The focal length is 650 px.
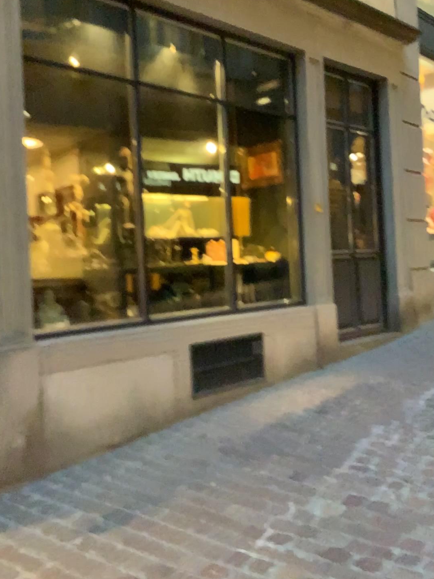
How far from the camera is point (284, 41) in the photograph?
16.0ft

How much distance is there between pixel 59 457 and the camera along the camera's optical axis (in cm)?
337

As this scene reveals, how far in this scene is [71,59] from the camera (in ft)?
13.4

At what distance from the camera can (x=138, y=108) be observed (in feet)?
12.9

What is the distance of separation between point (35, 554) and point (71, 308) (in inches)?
72.3

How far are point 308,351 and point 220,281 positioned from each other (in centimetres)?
91

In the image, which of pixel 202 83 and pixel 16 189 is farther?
pixel 202 83

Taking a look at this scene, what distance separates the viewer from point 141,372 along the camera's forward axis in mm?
3806

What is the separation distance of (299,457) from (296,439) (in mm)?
264

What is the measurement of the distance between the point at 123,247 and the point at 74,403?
1.10 meters

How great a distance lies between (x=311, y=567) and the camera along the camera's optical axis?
233 centimetres

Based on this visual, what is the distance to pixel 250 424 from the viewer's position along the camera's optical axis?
154 inches

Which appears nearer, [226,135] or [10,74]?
[10,74]

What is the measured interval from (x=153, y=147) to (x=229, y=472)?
1985 mm

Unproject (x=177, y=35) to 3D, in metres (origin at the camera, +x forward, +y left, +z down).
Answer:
(4.27, 0.26, -1.71)

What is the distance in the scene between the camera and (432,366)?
4767 millimetres

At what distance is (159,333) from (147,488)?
1.06 m

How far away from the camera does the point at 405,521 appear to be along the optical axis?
2604 mm

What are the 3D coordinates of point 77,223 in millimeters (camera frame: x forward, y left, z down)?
(4110, 890, -420)

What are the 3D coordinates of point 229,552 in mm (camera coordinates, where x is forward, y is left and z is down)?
(2451, -44, 955)
